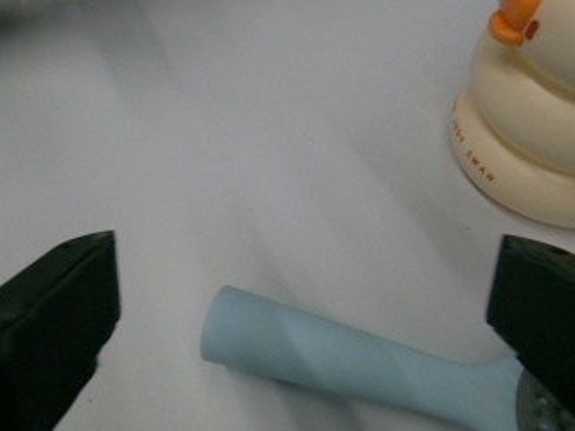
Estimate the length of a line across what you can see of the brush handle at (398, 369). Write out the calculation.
Real size ≈ 11.0 cm
Edges: (205, 323), (515, 397)
Apparent size = sqrt((515 - 205)^2 + (397 - 323)^2) = 319 px
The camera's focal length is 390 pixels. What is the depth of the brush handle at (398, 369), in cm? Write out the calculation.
Depth = focal length * real size / apparent size = 390 * 11.0 / 319 = 13.4 cm
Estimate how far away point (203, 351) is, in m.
0.152
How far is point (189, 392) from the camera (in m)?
0.160
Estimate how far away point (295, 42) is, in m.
0.270
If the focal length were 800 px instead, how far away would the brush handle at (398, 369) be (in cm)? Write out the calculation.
Depth = focal length * real size / apparent size = 800 * 11.0 / 319 = 27.6 cm
